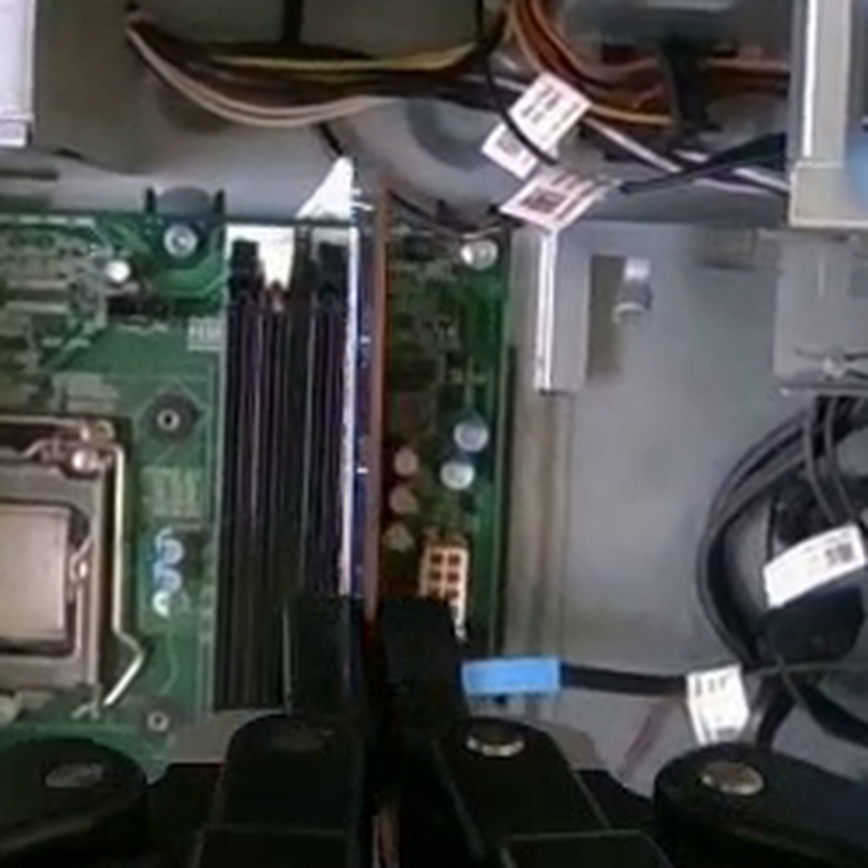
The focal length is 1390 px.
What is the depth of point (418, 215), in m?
0.335
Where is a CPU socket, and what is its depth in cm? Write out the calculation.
Location: (15, 519)
Endpoints: (14, 418), (14, 687)
Size in the image = 687 - 418 = 269 px
Actual size ≈ 6.6 cm
Depth = focal length × actual size / size in the image = 1390 × 6.6 / 269 = 34.1 cm
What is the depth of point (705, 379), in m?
0.356
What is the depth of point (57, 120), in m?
0.218
